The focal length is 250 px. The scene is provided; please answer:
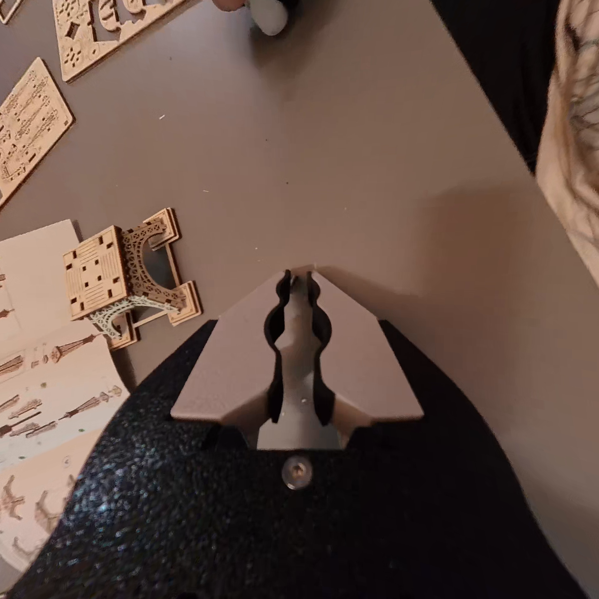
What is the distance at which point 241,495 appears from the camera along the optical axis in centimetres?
4.7

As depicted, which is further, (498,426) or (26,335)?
(26,335)

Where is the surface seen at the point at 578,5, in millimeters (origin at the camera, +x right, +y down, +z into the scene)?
(155, -163, 139)

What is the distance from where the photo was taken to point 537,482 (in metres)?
0.117

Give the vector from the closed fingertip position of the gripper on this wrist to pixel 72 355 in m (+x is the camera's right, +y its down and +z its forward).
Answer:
(-0.166, 0.056, 0.032)

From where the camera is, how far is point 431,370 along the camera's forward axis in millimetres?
77

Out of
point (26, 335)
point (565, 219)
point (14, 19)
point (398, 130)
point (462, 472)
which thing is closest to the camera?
point (462, 472)

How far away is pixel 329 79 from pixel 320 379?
0.598 feet

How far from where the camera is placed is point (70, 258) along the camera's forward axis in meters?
0.163

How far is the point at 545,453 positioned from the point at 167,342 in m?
0.224

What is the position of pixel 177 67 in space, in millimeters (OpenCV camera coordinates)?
(-94, -179, 194)

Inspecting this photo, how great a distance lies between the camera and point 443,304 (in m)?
0.133

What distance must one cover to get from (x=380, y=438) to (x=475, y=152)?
0.494 ft

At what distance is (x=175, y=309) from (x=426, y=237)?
0.162 meters

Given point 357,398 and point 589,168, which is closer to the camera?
point 357,398

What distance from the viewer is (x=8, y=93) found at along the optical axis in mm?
255

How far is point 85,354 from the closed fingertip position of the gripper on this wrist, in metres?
0.169

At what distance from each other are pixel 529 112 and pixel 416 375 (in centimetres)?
21.2

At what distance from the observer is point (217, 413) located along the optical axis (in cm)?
6.4

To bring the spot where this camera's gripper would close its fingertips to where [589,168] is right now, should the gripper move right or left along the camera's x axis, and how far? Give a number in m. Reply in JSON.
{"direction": "right", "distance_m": 0.168}

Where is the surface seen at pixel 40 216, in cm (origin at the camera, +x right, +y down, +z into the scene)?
(-23.7, -7.6, 23.0)

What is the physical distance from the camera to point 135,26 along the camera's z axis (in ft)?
0.673

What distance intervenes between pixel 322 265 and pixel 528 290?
0.340 feet

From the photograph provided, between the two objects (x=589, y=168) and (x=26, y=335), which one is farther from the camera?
(x=26, y=335)

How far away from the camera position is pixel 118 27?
21.3 centimetres

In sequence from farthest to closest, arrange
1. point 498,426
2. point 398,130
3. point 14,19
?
1. point 14,19
2. point 398,130
3. point 498,426

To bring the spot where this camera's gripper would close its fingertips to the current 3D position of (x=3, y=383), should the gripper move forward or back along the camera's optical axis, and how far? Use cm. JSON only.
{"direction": "forward", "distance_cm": 2.8}
